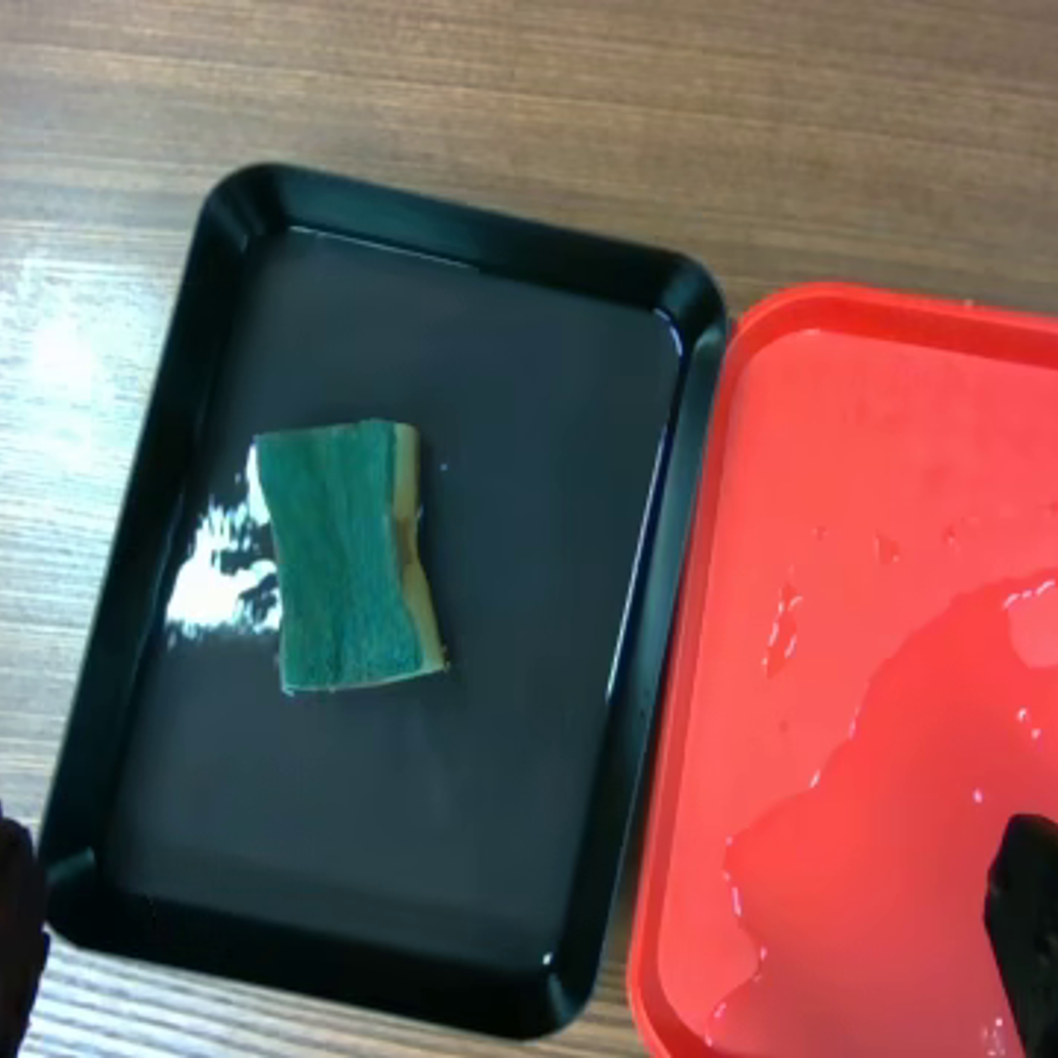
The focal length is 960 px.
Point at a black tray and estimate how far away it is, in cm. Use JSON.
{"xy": [348, 847], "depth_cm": 34.3}
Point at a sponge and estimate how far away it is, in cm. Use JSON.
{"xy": [360, 642], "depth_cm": 32.3}
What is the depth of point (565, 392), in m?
0.360
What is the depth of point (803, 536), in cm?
36.0
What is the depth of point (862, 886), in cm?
35.0
